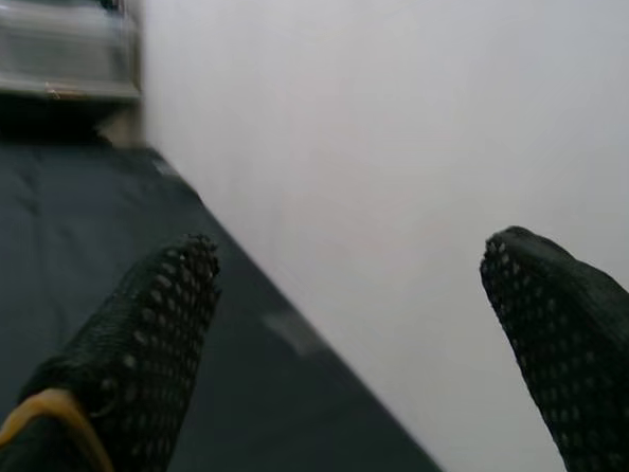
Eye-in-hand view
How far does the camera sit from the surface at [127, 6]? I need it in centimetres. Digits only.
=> 88.0
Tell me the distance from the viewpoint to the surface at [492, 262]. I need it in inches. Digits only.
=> 3.7
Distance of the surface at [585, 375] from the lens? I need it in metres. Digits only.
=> 0.066
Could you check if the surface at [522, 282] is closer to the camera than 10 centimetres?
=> yes
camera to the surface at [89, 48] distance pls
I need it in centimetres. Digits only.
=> 85.1
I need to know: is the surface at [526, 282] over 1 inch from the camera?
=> yes
